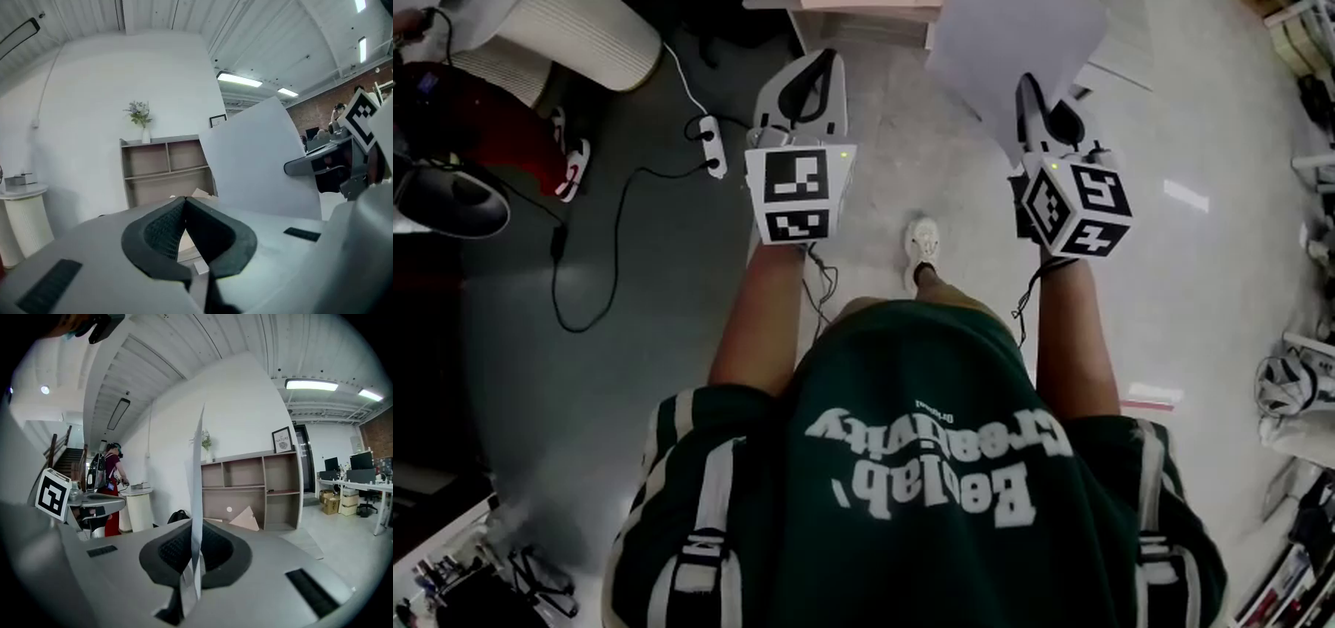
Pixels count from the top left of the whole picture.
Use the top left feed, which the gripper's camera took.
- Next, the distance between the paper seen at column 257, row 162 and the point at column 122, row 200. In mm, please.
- 890 millimeters
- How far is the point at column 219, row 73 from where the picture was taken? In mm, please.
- 1600 millimeters
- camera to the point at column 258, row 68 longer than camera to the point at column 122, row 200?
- yes
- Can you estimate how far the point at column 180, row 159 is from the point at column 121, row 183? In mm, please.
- 484 millimeters
